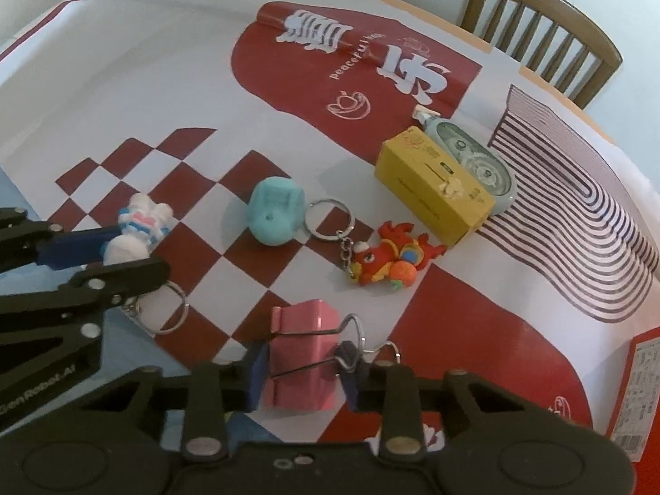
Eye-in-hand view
Prompt: To widen the gap between the pale green correction-tape dispenser and the pink binder clip by moving only the pink binder clip, should it be shoved left or right in the image?
Response: left

Prompt: In the image, which direction should the pink binder clip be nudged to increase its distance from the pale green correction-tape dispenser, right or left?
Response: left

Prompt: Passing an item from the spot of the teal keychain charm near <275, 217> to the spot of the red dragon charm near <391, 262>, which image direction does it move: right or left?
Response: right

Prompt: If only the right half of the picture were blacked out, would the yellow box near <434, 192> be mostly blacked out too?
Response: yes

